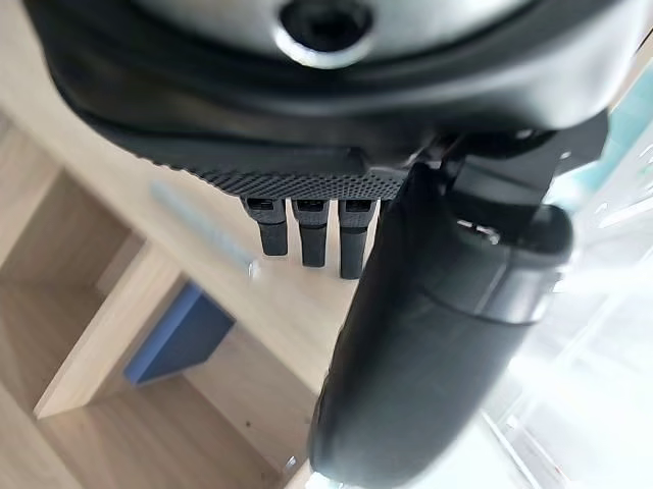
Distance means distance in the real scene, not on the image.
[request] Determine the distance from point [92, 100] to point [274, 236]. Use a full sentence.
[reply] Going straight from point [92, 100] to point [274, 236] covers 4.6 in.
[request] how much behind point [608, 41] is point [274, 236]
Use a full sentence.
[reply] Relative to point [608, 41], point [274, 236] is further back by 4.9 in.
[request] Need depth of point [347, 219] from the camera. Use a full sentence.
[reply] The z-distance from the camera to point [347, 219] is 6.2 in.
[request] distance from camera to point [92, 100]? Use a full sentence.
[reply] The z-distance from the camera to point [92, 100] is 2.0 in.
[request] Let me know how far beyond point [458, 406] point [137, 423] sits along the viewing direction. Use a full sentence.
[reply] The depth offset of point [137, 423] relative to point [458, 406] is 19.1 in.
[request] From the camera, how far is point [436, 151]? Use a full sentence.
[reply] From the viewpoint of this photo, point [436, 151] is 2.3 in away.
